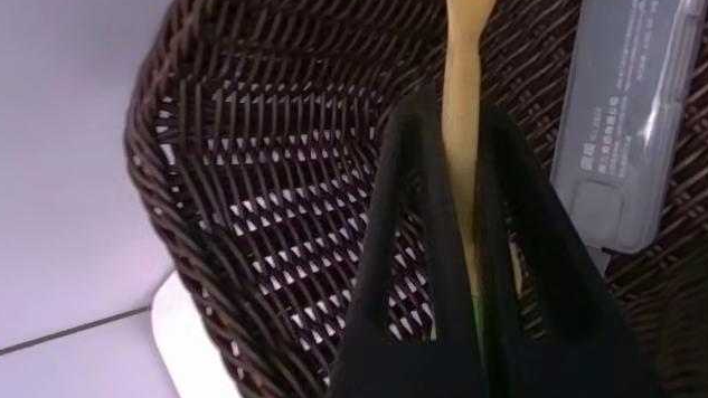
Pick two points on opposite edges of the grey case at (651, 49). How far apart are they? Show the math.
True size ≈ 3.6 cm
Edges: (576, 36), (696, 58)
Size in pixels = sqrt((696 - 576)^2 + (58 - 36)^2) = 122 px
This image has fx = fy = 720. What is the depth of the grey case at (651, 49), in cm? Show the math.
Distance = focal length * true size / size in pixels = 720 * 3.6 / 122 = 21.2 cm
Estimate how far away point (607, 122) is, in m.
0.23
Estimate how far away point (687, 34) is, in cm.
21.6
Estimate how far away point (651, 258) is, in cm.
23.5
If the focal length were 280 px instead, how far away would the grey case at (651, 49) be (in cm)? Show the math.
Distance = focal length * true size / size in pixels = 280 * 3.6 / 122 = 8.3 cm
